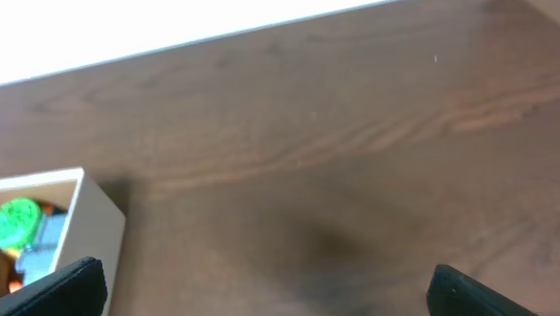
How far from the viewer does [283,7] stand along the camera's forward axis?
2.070ft

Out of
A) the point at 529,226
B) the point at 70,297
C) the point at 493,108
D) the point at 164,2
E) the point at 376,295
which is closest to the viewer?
the point at 70,297

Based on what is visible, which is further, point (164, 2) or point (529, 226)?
point (164, 2)

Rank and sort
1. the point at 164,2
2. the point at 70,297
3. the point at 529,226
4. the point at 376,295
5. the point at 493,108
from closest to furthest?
the point at 70,297 → the point at 376,295 → the point at 529,226 → the point at 493,108 → the point at 164,2

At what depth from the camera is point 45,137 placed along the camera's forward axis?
1.678 feet

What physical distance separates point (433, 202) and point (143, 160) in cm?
37.4

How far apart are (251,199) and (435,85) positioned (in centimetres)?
32.1

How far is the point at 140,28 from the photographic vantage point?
59.5cm

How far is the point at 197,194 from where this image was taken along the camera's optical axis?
42.4 centimetres

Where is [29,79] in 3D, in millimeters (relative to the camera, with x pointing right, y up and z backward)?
(-476, 150, -616)

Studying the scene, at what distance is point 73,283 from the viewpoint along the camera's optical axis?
0.259 feet

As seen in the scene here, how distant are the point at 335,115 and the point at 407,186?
0.144m

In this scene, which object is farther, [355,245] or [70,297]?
[355,245]

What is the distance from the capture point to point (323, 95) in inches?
20.34

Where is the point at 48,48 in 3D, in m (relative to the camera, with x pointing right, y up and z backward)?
(-0.415, 0.196, -0.584)

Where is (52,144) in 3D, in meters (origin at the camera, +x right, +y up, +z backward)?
(-0.350, 0.020, -0.500)

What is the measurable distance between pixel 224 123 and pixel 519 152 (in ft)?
1.253

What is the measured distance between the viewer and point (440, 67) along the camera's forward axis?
535 millimetres

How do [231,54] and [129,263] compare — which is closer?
[129,263]

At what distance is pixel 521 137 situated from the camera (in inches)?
17.22

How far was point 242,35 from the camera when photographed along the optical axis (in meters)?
0.641

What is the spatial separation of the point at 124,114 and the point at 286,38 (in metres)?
0.313
